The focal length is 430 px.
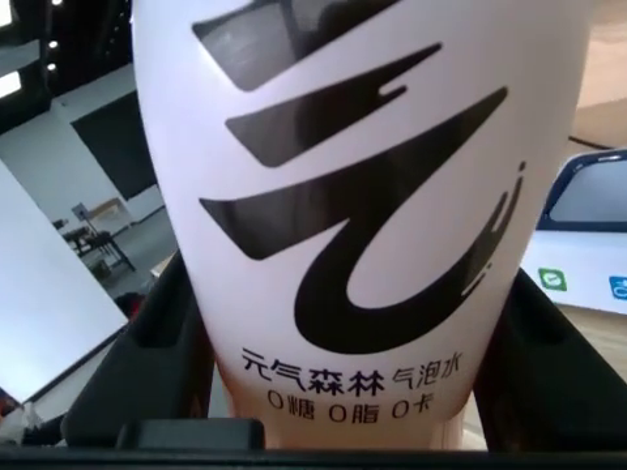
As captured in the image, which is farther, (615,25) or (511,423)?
(615,25)

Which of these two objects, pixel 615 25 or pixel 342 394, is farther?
pixel 615 25

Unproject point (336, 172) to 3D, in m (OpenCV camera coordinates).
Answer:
(0.003, -0.008, 0.054)

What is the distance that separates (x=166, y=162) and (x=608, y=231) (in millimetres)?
297

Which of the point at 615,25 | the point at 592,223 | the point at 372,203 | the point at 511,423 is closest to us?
the point at 372,203

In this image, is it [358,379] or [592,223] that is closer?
[358,379]

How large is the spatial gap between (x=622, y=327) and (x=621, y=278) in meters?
0.04

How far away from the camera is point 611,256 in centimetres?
26.3

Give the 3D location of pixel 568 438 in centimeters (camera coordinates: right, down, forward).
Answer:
(3.8, 3.0, 6.4)

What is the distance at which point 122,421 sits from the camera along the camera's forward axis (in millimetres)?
64

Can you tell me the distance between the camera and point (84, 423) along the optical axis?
0.06 m

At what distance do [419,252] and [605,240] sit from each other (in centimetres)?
26.7

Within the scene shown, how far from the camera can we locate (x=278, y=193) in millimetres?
56

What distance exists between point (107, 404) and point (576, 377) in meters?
0.08

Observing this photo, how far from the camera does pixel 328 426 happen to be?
7.9cm

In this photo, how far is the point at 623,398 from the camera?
0.07 meters

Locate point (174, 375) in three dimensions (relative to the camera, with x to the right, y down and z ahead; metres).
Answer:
(-0.024, 0.024, 0.072)

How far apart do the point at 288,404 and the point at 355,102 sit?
55 millimetres

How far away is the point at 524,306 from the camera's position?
89 millimetres

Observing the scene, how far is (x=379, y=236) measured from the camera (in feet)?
0.19

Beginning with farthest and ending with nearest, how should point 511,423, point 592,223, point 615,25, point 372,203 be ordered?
point 615,25, point 592,223, point 511,423, point 372,203

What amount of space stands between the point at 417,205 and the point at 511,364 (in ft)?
0.14

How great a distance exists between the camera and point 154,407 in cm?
6.6
